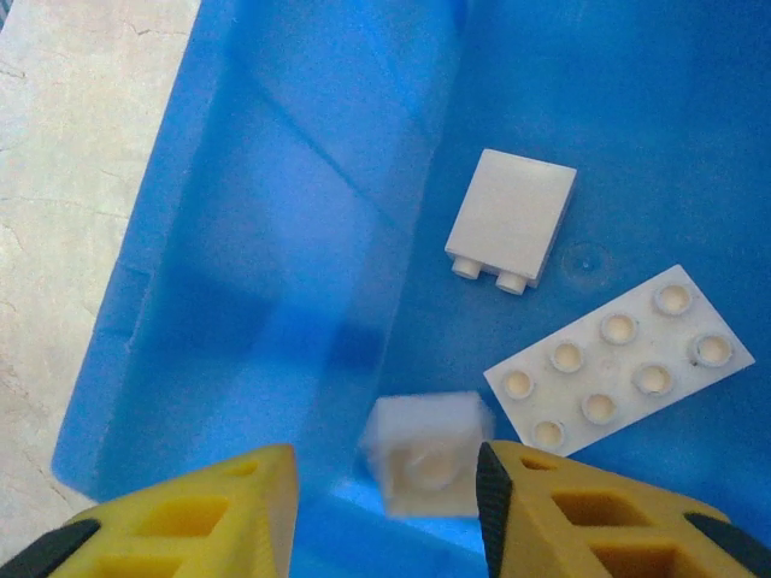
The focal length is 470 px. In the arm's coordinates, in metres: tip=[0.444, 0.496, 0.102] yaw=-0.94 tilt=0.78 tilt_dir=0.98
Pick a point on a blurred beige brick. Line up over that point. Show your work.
Blurred beige brick: at (424, 458)
Spot straight below the gripper: (437, 452)
Gap right in the picture: about -0.004 m
Gap up in the picture: about -0.002 m
Picture right, in the arm's axes = (cos(yaw), sin(yaw)) = (cos(-0.94), sin(-0.94)) = (0.590, -0.808)
Picture up, in the arm's axes = (-sin(yaw), cos(yaw)) = (0.808, 0.590)
Move = gap right * picture right + gap up * picture up = -0.004 * (0.590, -0.808) + (-0.002) * (0.808, 0.590) = (-0.004, 0.002) m
New position = tip + move = (0.444, 0.496) + (-0.004, 0.002) = (0.440, 0.498) m
Length of the move = sqrt((-0.004)^2 + 0.002^2) = 0.004 m
Lined up before moving (within 0.02 m)? 0.004 < 0.02, so yes
